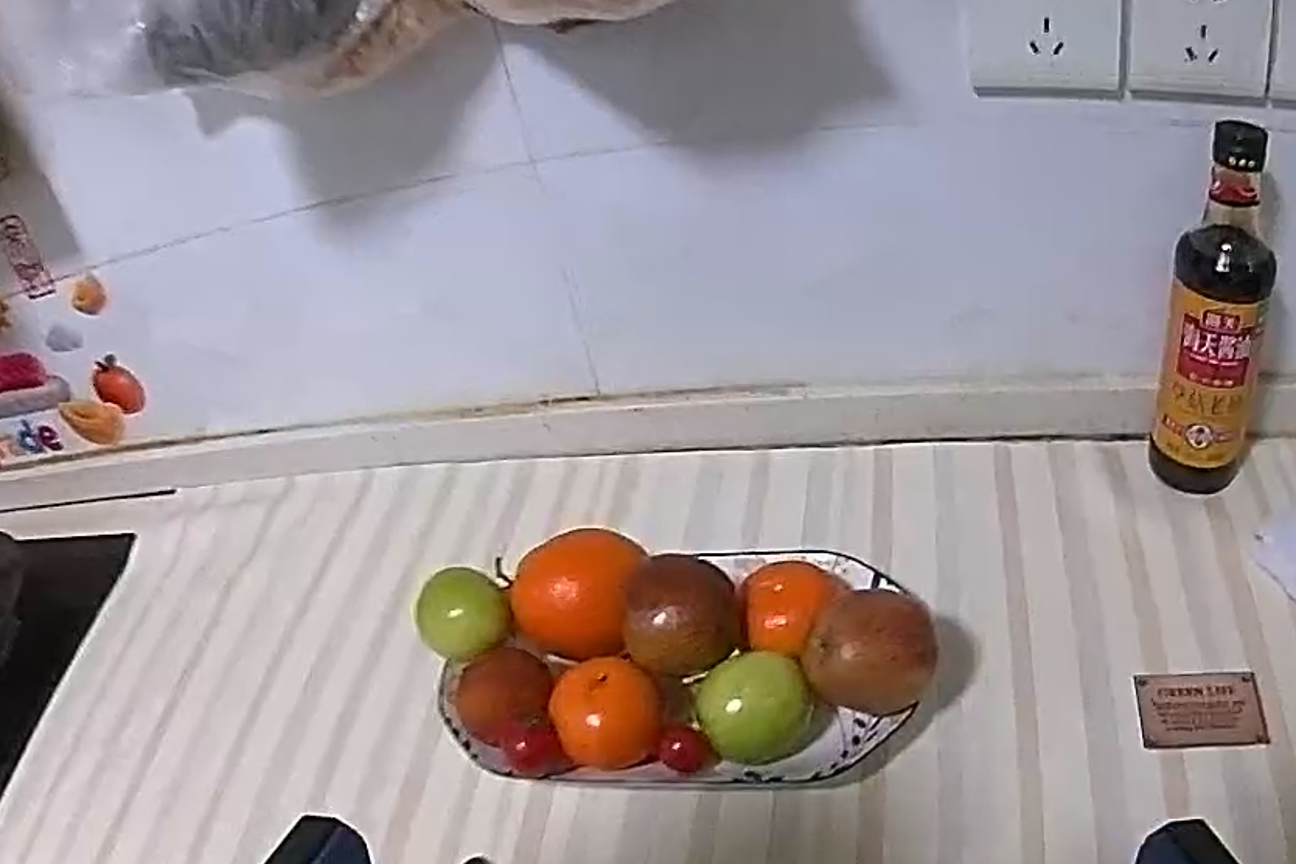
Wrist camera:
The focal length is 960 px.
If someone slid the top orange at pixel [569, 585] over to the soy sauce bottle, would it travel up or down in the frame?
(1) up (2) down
(1) up
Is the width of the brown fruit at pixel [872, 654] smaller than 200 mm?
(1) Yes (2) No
(1) Yes
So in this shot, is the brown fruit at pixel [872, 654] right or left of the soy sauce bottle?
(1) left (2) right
(1) left
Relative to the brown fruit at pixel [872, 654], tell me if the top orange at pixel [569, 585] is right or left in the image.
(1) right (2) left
(2) left
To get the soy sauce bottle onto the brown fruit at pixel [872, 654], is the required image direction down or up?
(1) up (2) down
(2) down
